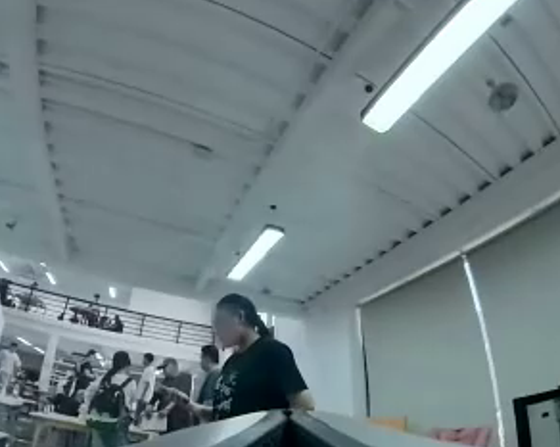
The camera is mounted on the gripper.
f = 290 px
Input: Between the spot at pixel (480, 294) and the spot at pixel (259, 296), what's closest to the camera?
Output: the spot at pixel (480, 294)
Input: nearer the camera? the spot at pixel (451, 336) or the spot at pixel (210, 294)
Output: the spot at pixel (451, 336)
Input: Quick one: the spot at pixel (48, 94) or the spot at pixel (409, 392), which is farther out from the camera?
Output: the spot at pixel (409, 392)
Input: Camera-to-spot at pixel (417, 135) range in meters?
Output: 2.14 metres
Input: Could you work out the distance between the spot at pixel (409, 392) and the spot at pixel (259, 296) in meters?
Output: 2.63 metres
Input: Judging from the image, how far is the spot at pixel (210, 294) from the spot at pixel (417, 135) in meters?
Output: 3.52 metres
